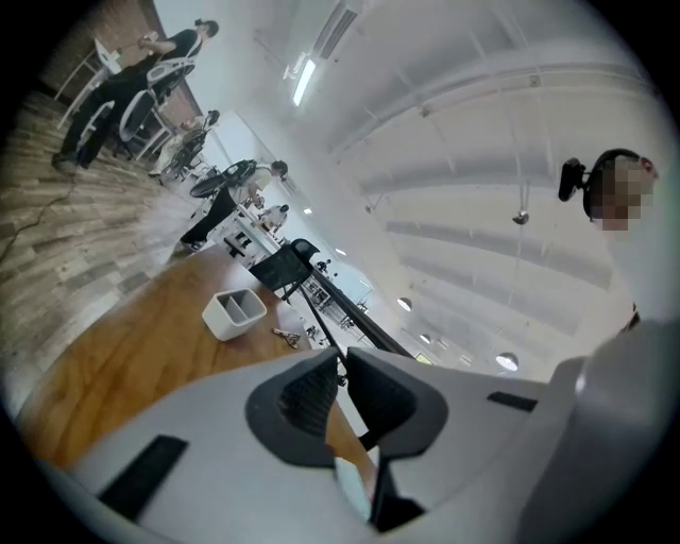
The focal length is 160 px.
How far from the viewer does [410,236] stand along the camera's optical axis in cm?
418.2

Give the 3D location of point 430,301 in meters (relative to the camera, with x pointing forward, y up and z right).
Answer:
(5.383, -1.157, 3.314)

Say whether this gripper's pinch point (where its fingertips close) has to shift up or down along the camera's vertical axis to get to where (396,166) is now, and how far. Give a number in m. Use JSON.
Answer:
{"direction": "up", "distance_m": 2.191}

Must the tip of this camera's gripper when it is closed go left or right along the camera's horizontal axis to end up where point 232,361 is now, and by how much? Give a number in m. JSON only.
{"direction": "left", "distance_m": 0.233}

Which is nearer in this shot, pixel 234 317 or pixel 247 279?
pixel 234 317

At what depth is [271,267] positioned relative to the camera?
1.329 metres

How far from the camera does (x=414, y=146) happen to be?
2.196 m

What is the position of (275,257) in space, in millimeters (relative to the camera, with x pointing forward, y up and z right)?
(1404, 112, -597)

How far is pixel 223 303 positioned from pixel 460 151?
3.100 meters

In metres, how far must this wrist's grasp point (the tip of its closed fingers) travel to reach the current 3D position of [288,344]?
0.515

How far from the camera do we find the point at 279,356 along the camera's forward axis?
43.0 cm

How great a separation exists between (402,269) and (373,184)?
3.232 m

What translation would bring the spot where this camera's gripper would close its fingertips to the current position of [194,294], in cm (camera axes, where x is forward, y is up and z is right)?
(20.1, -0.8, -36.6)

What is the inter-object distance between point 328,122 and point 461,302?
238.88 inches

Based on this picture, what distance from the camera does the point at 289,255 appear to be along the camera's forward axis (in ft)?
4.591

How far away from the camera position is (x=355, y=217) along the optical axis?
14.882 feet

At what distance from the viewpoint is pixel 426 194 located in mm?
2730

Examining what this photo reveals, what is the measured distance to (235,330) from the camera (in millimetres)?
300

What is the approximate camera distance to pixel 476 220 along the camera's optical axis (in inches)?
96.65

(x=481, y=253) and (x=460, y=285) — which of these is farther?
(x=460, y=285)

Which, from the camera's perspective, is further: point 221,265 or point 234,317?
point 221,265

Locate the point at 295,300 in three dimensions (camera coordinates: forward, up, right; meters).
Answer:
(4.893, -0.958, -1.416)

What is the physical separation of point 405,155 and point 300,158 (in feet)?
8.339

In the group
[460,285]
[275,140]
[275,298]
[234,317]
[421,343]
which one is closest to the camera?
[234,317]

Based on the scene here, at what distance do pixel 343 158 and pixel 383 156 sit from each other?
1258 mm

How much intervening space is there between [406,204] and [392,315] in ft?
14.178

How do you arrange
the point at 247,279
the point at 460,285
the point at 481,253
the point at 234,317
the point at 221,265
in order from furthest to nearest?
the point at 460,285 > the point at 481,253 > the point at 247,279 > the point at 221,265 > the point at 234,317
